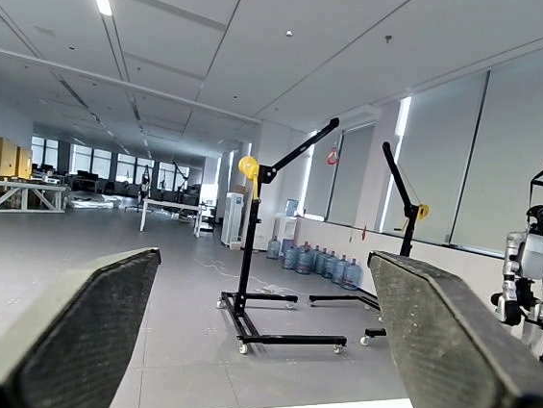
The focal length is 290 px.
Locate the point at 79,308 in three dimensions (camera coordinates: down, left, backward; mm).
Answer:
(21, 39, -58)

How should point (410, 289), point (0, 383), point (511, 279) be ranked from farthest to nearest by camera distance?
point (511, 279) → point (410, 289) → point (0, 383)

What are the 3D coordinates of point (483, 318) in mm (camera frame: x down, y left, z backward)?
(23, -43, -57)

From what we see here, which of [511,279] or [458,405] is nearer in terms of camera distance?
[458,405]

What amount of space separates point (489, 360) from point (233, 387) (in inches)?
69.54

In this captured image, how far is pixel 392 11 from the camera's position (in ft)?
7.698

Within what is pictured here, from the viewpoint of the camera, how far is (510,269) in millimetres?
1599

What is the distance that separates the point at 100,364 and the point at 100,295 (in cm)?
1.7

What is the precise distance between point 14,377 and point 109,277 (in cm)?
2.6

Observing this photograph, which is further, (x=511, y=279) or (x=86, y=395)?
(x=511, y=279)

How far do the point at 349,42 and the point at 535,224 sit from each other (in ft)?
6.936

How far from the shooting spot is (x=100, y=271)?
0.216 ft

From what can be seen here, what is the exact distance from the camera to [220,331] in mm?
2103

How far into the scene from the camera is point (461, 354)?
0.179 ft

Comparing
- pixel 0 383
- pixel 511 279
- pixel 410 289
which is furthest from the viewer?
pixel 511 279

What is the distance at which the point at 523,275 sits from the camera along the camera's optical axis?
1.565 meters

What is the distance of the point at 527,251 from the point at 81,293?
6.847 feet

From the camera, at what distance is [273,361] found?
181.8 cm

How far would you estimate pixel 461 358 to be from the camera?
0.055 m

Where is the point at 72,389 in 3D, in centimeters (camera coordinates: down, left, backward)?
(3.8, 4.1, -5.6)

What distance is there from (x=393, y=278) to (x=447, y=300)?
0.87 inches

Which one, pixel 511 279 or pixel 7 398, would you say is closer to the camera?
pixel 7 398

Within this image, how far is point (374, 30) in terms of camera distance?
2577 mm
